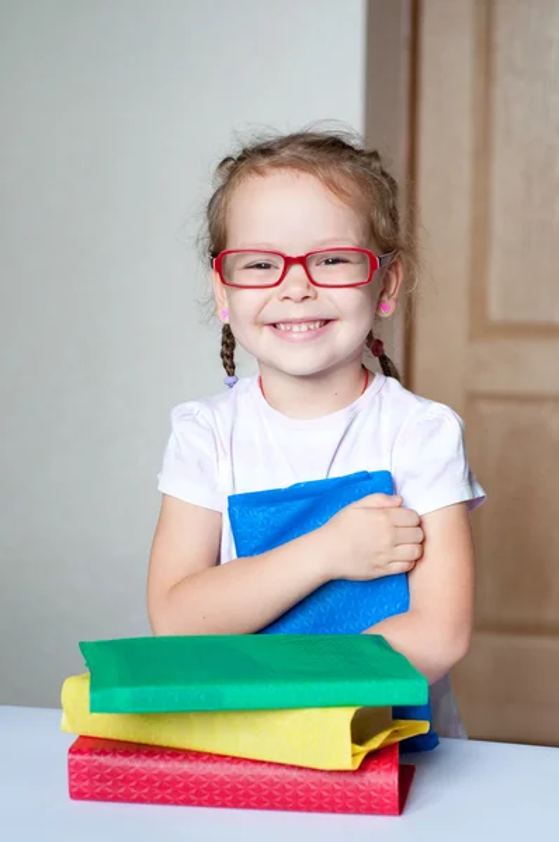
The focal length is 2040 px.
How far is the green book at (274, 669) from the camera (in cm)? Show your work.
Endpoints: (90, 676), (417, 669)
Physical size ≈ 18.6 cm
Size in pixels = √((417 - 90)² + (676 - 669)²) = 327 px
Depth = focal length · physical size / size in pixels = 2040 · 18.6 / 327 = 116.0 cm
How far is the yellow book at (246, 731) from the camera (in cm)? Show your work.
Endpoints: (61, 690), (426, 731)
Physical size ≈ 21.3 cm
Size in pixels = √((426 - 61)² + (731 - 690)²) = 367 px
Depth = focal length · physical size / size in pixels = 2040 · 21.3 / 367 = 118.4 cm
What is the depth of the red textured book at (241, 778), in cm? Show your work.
Endpoints: (66, 771), (411, 780)
Physical size ≈ 19.9 cm
Size in pixels = √((411 - 66)² + (780 - 771)²) = 345 px
Depth = focal length · physical size / size in pixels = 2040 · 19.9 / 345 = 117.7 cm
